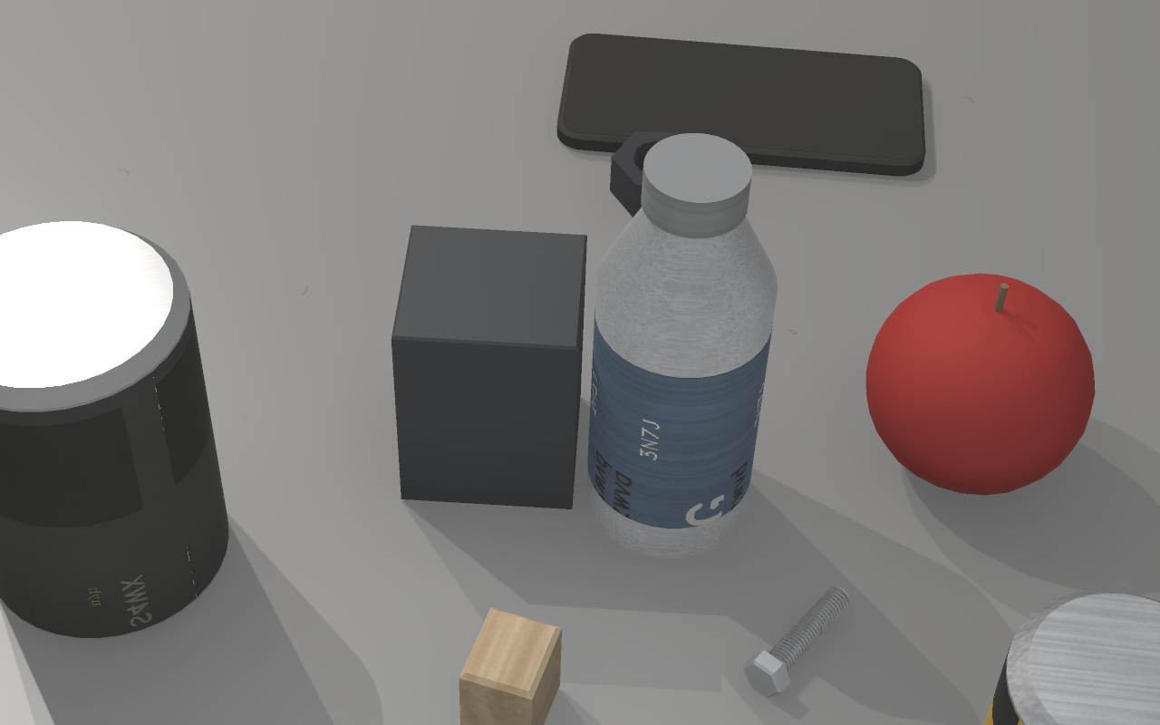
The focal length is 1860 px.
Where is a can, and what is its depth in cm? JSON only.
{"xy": [102, 435], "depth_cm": 50.2}
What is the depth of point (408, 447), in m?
0.589
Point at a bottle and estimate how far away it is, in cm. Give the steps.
Position in the image: (680, 354)
Opposite edges: (594, 333), (767, 357)
Size in pixels = √((767 - 594)² + (357 - 333)²) = 175 px
Physical size ≈ 5.1 cm
Depth = focal length · physical size / size in pixels = 1860 · 5.1 / 175 = 54.2 cm
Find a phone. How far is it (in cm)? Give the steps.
Position in the image: (748, 101)
Opposite edges: (562, 89), (924, 119)
Size in pixels = √((924 - 562)² + (119 - 89)²) = 363 px
Physical size ≈ 14.5 cm
Depth = focal length · physical size / size in pixels = 1860 · 14.5 / 363 = 74.3 cm
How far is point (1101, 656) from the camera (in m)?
0.408
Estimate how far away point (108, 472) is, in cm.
51.2
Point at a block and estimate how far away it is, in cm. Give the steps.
Position in the image: (489, 366)
Opposite edges: (478, 503), (493, 230)
Size in pixels = √((493 - 478)² + (503 - 230)²) = 273 px
Physical size ≈ 8.9 cm
Depth = focal length · physical size / size in pixels = 1860 · 8.9 / 273 = 60.6 cm
